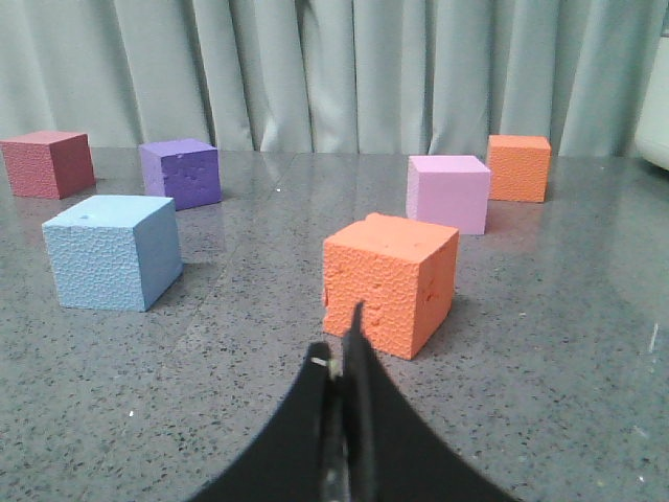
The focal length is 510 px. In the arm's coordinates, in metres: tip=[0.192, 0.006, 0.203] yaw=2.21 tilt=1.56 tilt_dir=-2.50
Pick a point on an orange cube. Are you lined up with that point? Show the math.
Orange cube: pixel (391, 264)
Spot straight below the gripper: below the picture
Offset right in the picture ≈ 0.027 m
Offset up in the picture ≈ 0.153 m
Picture right, in the arm's axes = (cos(yaw), sin(yaw)) = (cos(2.21), sin(2.21)) = (-0.597, 0.803)
Picture up, in the arm's axes = (-sin(yaw), cos(yaw)) = (-0.803, -0.597)
Move = offset right × picture right + offset up × picture up = 0.027 × (-0.597, 0.803) + 0.153 × (-0.803, -0.597) = (-0.139, -0.070) m
New position = tip + move = (0.192, 0.006) + (-0.139, -0.070) = (0.053, -0.064) m
Length of the move = √((-0.139)² + (-0.070)²) = 0.156 m
Lined up (within 0.02 m)? 0.156 ≥ 0.02, so no
